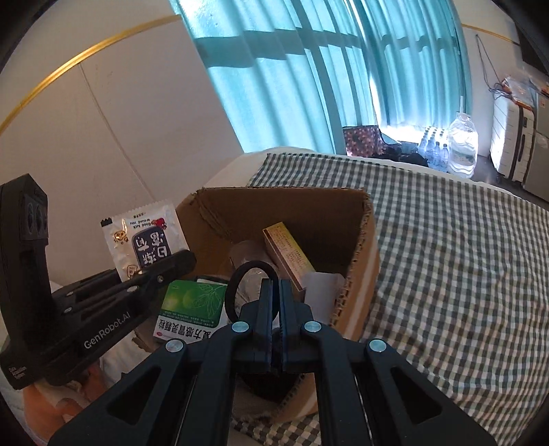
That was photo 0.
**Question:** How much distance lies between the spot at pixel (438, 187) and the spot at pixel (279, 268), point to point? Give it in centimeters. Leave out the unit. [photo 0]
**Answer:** 31.8

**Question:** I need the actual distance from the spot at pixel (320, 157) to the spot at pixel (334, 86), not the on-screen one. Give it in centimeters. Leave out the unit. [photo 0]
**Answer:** 99.7

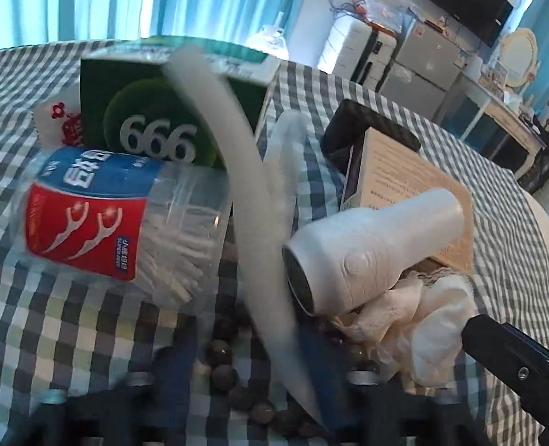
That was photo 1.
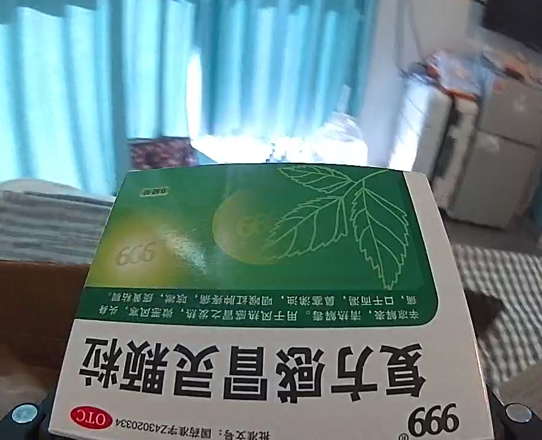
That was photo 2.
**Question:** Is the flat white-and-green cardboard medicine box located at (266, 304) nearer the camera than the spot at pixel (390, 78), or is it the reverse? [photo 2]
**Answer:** flat white-and-green cardboard medicine box located at (266, 304)

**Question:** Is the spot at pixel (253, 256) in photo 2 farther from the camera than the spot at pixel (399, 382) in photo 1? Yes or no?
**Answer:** no

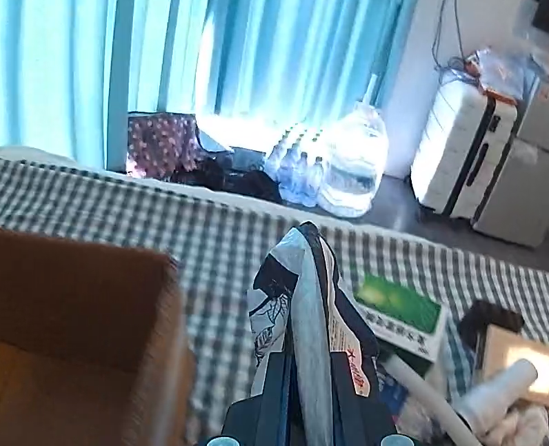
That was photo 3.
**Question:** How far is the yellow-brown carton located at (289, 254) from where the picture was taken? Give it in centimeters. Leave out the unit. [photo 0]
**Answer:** 24.0

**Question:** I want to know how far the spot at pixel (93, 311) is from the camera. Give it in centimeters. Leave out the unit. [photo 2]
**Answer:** 8.2

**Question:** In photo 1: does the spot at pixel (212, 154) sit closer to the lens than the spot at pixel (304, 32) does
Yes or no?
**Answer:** yes

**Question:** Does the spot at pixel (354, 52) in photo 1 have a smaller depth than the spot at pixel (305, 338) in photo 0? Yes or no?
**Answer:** no

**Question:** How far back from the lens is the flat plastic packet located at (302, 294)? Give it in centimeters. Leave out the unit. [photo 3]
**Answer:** 12.0

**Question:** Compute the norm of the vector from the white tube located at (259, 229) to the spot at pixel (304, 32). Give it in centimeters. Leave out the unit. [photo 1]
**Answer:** 173.2

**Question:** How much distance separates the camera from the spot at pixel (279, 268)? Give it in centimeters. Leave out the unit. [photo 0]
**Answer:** 25.6

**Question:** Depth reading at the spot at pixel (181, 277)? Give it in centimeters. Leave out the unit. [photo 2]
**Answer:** 8.8

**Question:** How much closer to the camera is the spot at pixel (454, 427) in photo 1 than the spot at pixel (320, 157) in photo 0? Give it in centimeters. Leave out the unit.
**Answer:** 40.0

